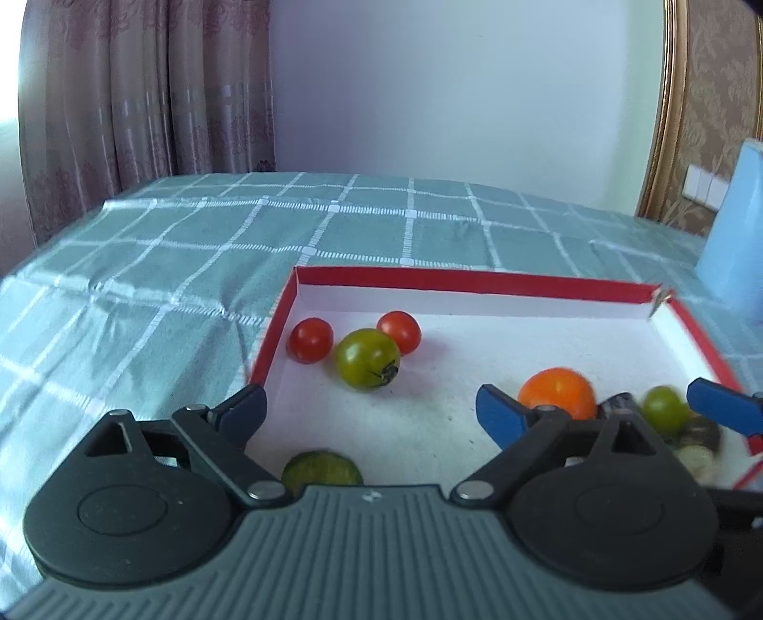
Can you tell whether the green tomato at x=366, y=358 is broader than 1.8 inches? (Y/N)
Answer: N
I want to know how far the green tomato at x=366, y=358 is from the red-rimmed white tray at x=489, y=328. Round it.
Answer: 4 inches
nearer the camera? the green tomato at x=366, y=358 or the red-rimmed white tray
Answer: the green tomato
